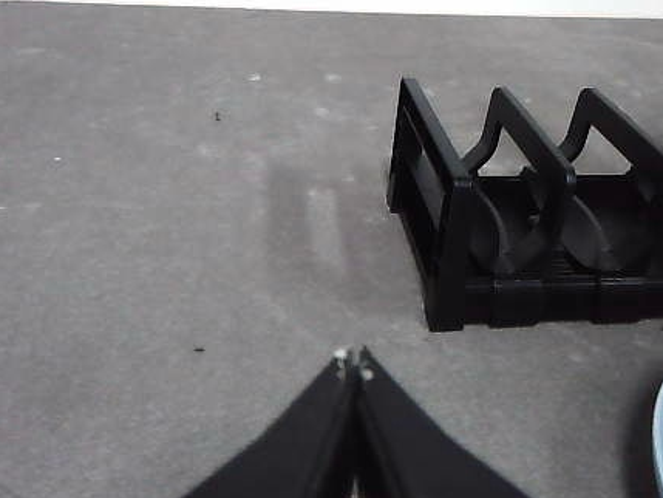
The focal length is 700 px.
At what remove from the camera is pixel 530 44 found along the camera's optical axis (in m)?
0.682

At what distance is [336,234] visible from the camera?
0.384 meters

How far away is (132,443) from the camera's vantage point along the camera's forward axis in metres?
0.261

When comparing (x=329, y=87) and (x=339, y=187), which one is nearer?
(x=339, y=187)

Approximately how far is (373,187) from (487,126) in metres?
0.080

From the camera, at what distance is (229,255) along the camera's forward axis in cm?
36.1

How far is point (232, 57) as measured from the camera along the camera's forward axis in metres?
0.604

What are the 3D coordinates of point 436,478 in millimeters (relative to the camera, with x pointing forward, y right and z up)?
(85, 13, -28)

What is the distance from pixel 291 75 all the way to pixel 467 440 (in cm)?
38.5

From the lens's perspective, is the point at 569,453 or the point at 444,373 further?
the point at 444,373

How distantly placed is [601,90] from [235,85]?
0.309 m

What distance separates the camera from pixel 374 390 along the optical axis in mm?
112

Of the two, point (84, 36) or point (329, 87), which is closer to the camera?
point (329, 87)

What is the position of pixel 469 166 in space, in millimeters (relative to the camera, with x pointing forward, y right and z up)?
(398, 79, 47)

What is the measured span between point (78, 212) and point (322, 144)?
166 millimetres

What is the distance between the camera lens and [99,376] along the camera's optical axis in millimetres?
288

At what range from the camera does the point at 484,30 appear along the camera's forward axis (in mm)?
713

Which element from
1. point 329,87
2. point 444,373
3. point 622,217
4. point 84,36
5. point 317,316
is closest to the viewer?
point 444,373

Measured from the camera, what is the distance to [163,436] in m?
0.264

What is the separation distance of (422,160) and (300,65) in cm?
27.8

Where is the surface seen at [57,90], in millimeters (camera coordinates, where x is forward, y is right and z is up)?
(521, -200, 116)

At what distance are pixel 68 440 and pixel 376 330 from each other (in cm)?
13.4

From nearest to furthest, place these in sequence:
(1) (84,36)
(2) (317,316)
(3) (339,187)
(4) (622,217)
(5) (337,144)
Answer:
(2) (317,316)
(4) (622,217)
(3) (339,187)
(5) (337,144)
(1) (84,36)
